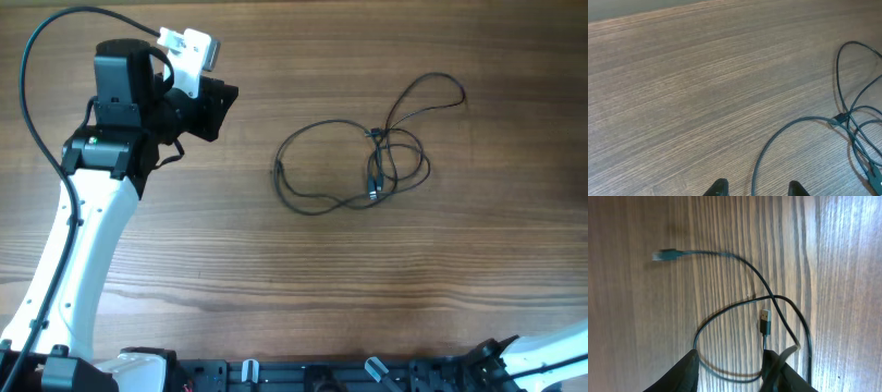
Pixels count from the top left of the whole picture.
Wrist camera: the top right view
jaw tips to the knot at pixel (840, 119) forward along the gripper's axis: 29.8 cm
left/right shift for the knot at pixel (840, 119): right 13.1 cm
